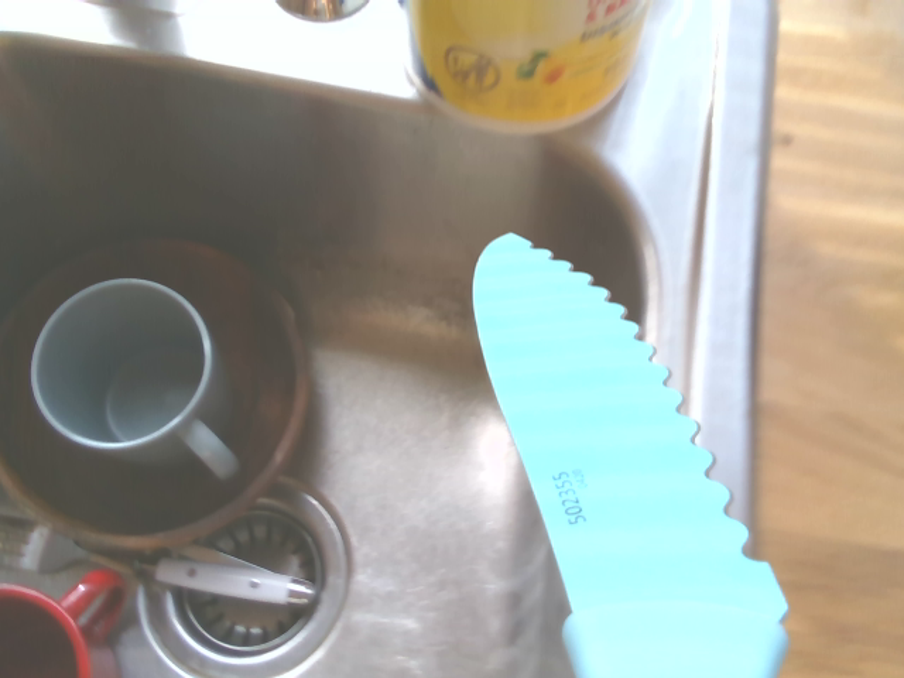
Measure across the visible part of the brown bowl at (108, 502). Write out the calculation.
Real size ≈ 17.2 cm
Opposite edges: (153, 242), (153, 548)
Size in the image = 548 − 242 = 306 px
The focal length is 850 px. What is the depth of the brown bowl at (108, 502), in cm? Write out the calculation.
Depth = focal length × real size / size in the image = 850 × 17.2 / 306 = 47.8 cm
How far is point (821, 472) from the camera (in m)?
0.312
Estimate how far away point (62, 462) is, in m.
0.472
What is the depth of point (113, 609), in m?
0.461
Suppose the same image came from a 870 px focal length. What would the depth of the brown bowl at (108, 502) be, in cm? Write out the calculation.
Depth = focal length × real size / size in the image = 870 × 17.2 / 306 = 48.9 cm
